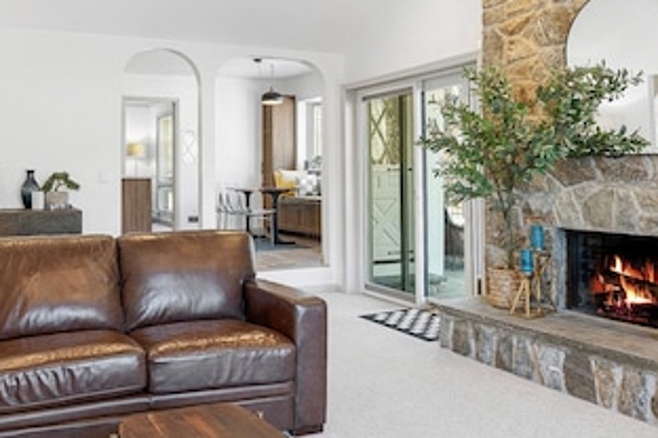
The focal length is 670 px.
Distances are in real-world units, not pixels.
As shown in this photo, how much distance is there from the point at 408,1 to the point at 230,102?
5.60 meters

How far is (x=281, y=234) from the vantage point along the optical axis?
10000 millimetres

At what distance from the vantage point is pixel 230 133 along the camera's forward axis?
1085cm

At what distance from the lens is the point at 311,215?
918 centimetres

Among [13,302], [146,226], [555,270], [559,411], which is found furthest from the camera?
[146,226]

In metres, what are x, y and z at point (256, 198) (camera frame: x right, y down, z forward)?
(-1.20, -0.34, 10.72)

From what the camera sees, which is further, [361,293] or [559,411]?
[361,293]

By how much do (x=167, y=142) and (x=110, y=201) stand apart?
5.19 m

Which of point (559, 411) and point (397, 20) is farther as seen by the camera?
point (397, 20)

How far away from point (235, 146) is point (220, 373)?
8298 mm

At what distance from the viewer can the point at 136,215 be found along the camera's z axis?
29.0ft

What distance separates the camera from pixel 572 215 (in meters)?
4.32

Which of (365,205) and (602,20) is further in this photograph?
(365,205)

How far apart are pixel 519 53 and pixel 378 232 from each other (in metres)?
2.48

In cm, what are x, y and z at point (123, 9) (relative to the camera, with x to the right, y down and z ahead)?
(-172, -176, 530)

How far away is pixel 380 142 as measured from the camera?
6402mm

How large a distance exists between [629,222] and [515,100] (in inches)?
41.6

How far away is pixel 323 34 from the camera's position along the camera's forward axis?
20.4ft

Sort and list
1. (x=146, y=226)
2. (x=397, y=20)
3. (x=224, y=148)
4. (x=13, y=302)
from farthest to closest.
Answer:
1. (x=224, y=148)
2. (x=146, y=226)
3. (x=397, y=20)
4. (x=13, y=302)

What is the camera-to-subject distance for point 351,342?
4778 mm

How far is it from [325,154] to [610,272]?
312 centimetres

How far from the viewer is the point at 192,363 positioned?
9.32 ft

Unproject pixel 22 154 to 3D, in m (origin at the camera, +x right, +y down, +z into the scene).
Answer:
(-2.60, -0.54, 5.36)
